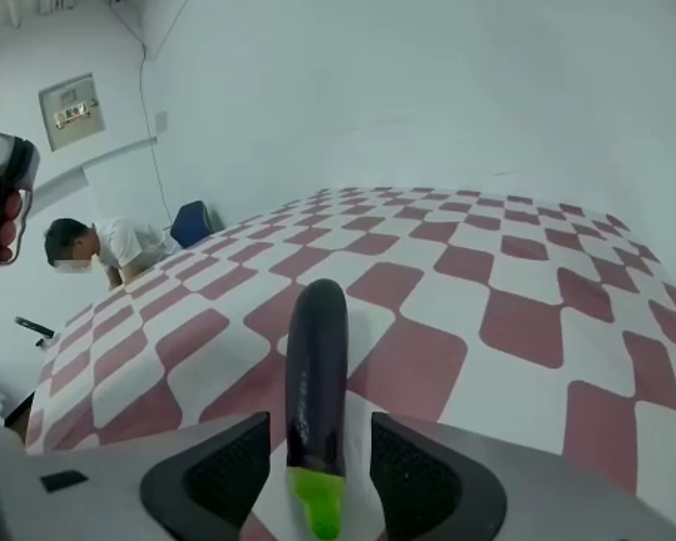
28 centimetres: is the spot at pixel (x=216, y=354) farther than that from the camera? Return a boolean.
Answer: False
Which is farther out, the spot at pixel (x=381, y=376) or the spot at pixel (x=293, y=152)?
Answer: The spot at pixel (x=293, y=152).
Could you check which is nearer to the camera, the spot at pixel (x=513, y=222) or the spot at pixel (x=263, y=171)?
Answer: The spot at pixel (x=513, y=222).
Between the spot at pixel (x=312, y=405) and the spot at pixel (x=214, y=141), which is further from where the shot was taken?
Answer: The spot at pixel (x=214, y=141).
